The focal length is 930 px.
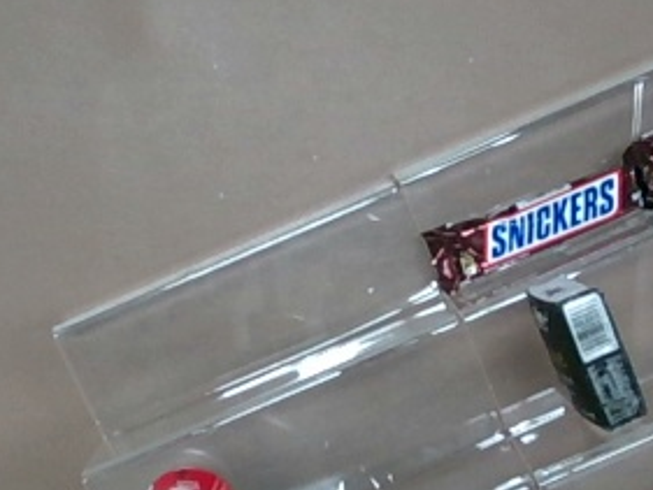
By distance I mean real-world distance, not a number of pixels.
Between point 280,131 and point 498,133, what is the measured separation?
13.5cm

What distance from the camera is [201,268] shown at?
0.577 m

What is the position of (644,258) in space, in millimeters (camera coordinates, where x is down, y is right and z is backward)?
(9, 205, -585)

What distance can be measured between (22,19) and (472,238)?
299mm

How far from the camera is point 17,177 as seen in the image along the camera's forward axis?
576 millimetres

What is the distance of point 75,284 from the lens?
1.902ft

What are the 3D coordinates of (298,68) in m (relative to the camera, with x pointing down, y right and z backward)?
(-0.107, -0.017, -0.574)

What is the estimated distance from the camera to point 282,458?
58.8 centimetres

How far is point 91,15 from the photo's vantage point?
22.62 inches

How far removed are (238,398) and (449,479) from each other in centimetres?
14.5

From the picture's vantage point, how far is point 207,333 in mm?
579

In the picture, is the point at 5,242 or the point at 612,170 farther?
the point at 5,242

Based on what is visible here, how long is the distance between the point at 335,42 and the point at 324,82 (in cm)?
2.5

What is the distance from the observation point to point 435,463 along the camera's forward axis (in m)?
0.583

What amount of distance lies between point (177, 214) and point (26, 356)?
130 millimetres

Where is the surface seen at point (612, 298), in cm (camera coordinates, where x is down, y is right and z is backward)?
(3.4, 18.5, -58.7)

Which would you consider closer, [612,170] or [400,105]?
[612,170]

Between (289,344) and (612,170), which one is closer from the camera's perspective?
(612,170)

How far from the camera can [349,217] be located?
22.69 inches

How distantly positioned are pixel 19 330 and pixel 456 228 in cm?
27.8

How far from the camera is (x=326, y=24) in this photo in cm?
57.3
